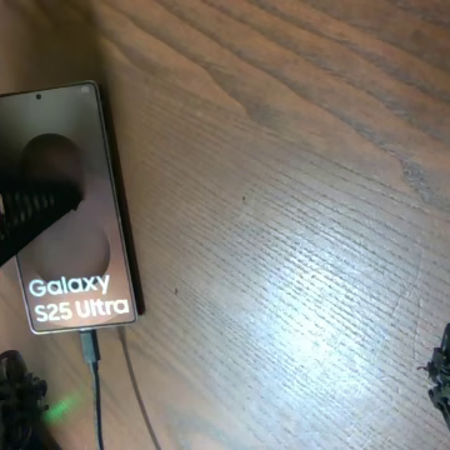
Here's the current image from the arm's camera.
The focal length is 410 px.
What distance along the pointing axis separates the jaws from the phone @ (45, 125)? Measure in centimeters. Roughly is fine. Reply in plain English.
Still 18 cm.

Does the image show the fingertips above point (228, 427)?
Yes.

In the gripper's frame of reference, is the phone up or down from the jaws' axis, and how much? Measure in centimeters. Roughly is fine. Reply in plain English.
Nudge it 2 cm up.

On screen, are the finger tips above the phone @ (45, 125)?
No.

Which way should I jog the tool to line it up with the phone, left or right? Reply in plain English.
The phone? left.

